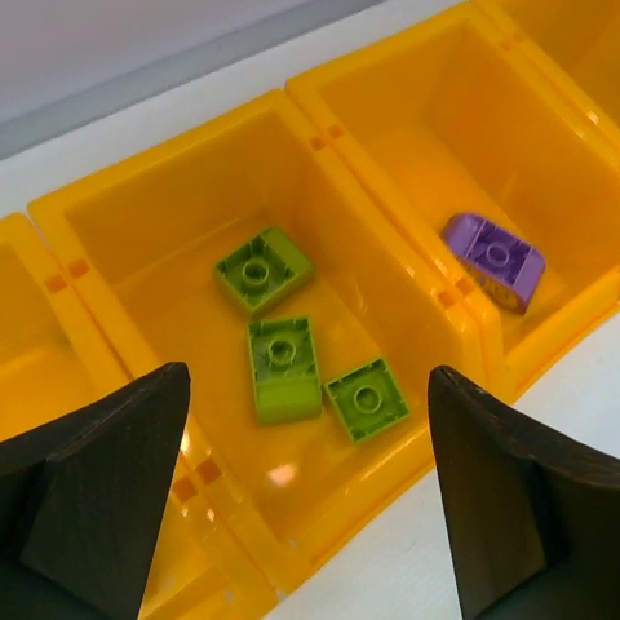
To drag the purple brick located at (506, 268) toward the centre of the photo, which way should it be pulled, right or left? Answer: Left
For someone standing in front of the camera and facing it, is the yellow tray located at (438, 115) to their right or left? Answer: Left
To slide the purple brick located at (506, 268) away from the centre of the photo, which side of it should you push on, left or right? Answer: Left
